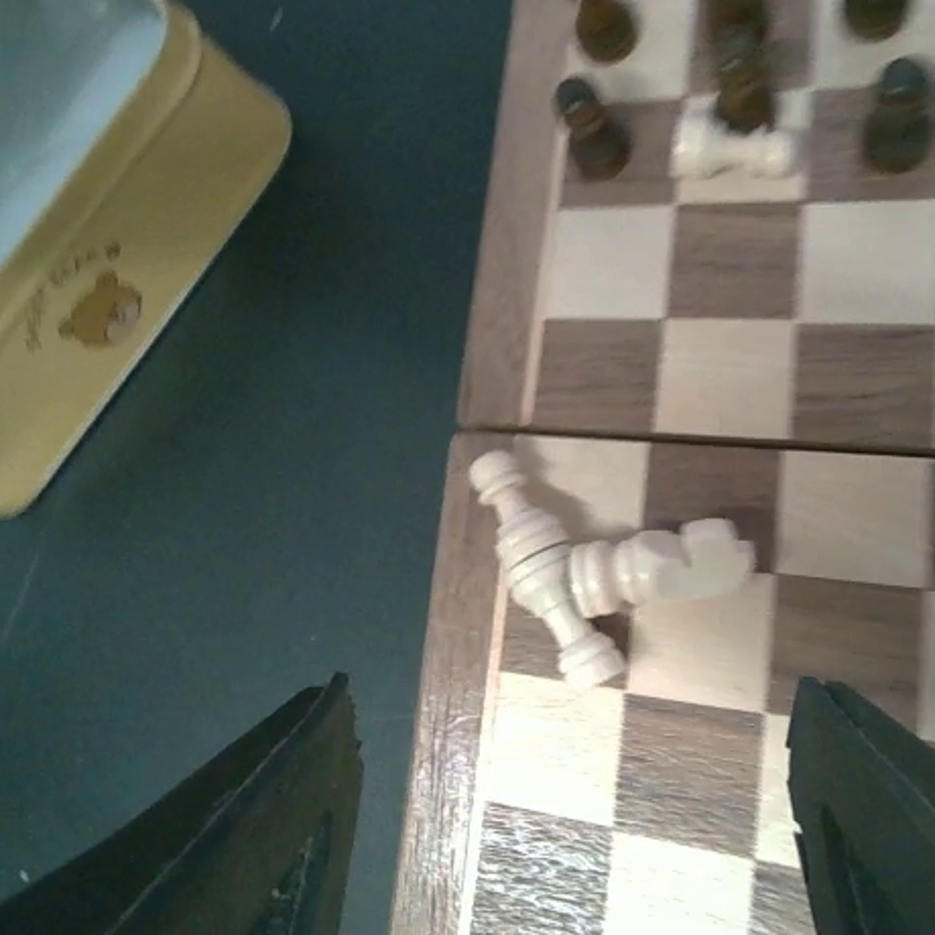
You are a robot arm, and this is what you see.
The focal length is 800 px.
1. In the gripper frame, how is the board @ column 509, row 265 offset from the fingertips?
Left 0.016m, up 0.024m, forward 0.137m
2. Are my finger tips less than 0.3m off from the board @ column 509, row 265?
Yes
